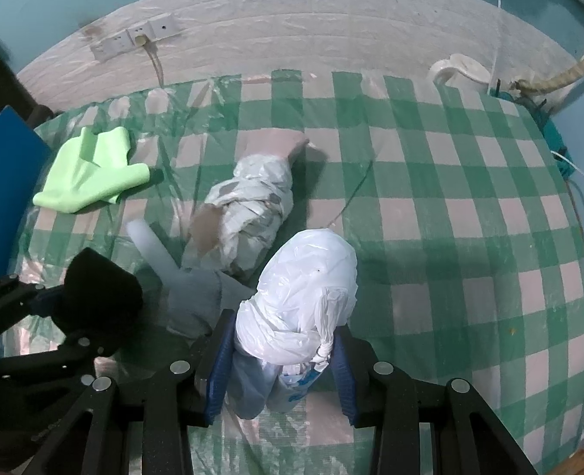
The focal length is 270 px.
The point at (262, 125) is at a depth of 22.3 centimeters.
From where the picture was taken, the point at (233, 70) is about 71.5 centimeters away.
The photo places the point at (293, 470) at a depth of 11.8 centimeters.
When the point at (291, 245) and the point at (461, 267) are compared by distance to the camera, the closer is the point at (291, 245).
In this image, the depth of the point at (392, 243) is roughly 18.5 centimeters.
